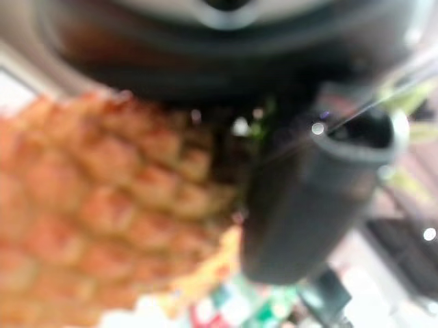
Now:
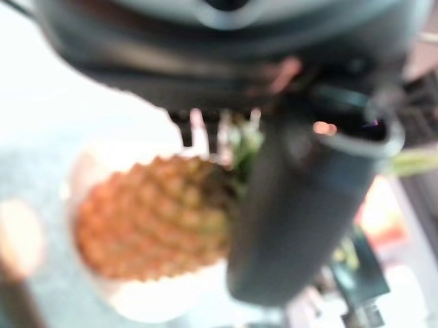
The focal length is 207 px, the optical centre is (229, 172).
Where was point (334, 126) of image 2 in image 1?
moved
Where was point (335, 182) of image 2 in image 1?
on the gripper
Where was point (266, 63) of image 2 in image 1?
on the gripper
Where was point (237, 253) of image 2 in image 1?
on the gripper
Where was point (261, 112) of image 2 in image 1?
on the gripper
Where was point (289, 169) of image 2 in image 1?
on the gripper
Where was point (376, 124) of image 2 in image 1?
on the gripper
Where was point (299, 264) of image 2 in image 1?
on the gripper
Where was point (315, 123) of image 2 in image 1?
on the gripper
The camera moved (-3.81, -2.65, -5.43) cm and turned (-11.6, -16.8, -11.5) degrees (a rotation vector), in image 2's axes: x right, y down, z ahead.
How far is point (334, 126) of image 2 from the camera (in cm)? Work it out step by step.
Same point in image 1: it moved, so can't triangulate
Depth: about 5.8 cm
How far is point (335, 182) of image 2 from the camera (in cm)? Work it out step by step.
Same point in image 1: it moves with the camera, so can't triangulate
Depth: about 5.2 cm
